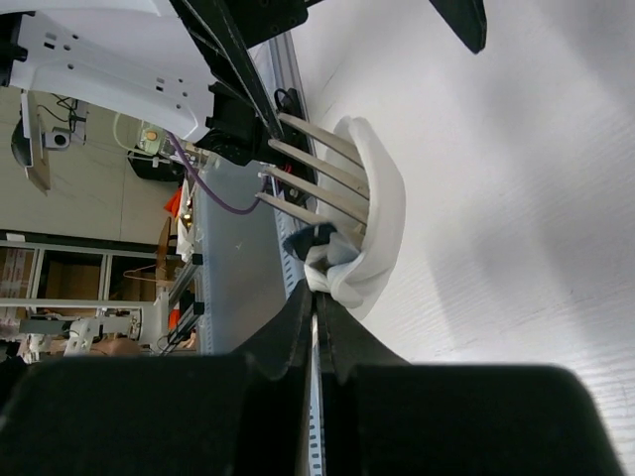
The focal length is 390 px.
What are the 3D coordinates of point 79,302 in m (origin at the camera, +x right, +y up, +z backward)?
(-1.574, -0.394, -2.528)

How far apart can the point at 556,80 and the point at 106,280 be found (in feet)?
9.60

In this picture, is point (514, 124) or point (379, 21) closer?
point (514, 124)

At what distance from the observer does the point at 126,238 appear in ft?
8.87

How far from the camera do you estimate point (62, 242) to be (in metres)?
2.51

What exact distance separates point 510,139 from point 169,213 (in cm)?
292.9

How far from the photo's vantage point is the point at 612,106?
23.7 centimetres

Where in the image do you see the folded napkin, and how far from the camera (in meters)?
(382, 212), 0.124 meters

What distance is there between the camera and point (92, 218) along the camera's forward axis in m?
2.63

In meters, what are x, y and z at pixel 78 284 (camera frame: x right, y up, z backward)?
(-1.657, -0.282, -2.650)

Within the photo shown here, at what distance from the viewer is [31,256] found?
8.084 ft

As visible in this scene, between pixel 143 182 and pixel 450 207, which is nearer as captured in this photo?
pixel 450 207

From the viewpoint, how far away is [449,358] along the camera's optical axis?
0.32m

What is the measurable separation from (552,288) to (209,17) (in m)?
0.26

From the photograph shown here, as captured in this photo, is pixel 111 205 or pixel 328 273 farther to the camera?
pixel 111 205

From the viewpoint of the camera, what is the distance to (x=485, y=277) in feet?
0.98

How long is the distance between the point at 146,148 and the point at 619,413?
92.0cm

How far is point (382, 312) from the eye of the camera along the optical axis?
0.39m

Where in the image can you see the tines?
(317, 169)
